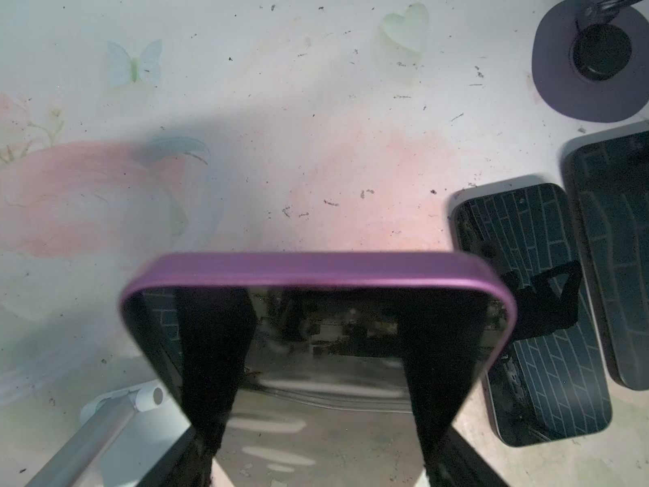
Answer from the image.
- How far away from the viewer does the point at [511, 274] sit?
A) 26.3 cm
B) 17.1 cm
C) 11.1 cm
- B
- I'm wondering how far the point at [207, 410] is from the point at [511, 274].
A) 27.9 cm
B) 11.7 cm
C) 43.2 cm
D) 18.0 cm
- D
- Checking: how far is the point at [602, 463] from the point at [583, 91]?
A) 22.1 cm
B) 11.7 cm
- A
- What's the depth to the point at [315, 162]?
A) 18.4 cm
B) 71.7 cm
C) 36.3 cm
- A
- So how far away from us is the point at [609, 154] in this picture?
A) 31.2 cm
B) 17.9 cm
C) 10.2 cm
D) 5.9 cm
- B
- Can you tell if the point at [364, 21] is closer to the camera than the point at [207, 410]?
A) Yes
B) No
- B
